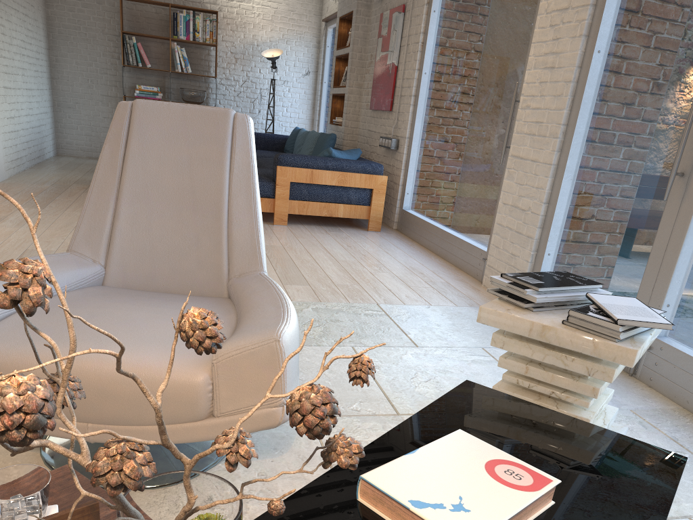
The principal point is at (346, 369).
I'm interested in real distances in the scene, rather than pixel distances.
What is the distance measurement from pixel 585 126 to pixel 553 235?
0.62 metres

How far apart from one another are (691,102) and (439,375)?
167 cm

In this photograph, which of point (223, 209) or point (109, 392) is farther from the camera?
point (223, 209)

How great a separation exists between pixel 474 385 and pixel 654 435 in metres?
1.07

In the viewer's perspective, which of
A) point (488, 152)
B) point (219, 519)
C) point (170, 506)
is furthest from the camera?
point (488, 152)

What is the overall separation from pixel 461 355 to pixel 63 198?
15.0ft

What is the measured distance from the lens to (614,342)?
1.73m

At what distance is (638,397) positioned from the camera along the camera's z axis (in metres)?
2.67

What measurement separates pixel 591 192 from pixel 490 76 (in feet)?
5.34

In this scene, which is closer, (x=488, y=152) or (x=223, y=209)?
(x=223, y=209)

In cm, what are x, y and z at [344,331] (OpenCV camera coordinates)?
(-1, -20, 305)

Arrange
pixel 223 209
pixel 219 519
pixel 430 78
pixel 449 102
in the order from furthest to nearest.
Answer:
pixel 430 78
pixel 449 102
pixel 223 209
pixel 219 519

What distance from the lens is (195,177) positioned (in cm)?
197

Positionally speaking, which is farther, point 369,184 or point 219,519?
point 369,184

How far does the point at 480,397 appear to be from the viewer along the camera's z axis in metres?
1.64

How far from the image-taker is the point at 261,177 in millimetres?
5483

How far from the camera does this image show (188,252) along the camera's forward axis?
6.52 feet

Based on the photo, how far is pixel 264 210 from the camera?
5.53 meters

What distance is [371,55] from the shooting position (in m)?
6.75

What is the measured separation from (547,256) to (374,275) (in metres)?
1.18

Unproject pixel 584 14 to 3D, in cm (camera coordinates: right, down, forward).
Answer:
(129, -193, 320)

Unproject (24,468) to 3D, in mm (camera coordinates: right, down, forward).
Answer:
(-492, 150, 900)

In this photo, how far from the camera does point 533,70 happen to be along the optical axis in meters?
3.66
